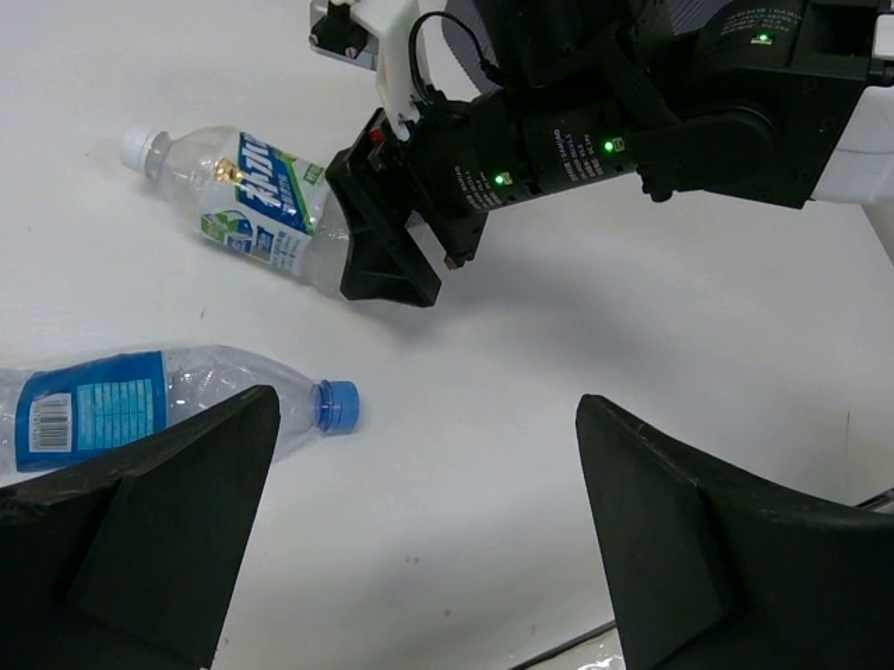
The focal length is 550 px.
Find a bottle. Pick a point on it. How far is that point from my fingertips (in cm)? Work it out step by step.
Where the fingertips would meet: pixel (424, 401), depth ≈ 14.9 cm
Bottle: pixel (259, 201), depth ≈ 34.6 cm
Ahead = object depth − fingertip depth = 34.6 − 14.9 = 19.7 cm
Right of the fingertips ≈ -11.3 cm
Down from the fingertips ≈ -10.4 cm
Total distance = √(ahead² + right² + down²) = √(19.7² + (-11.3)² + (-10.4)²) = 25.0 cm
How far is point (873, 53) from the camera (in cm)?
19.4
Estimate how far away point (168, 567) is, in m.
0.093
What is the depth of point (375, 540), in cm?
35.1
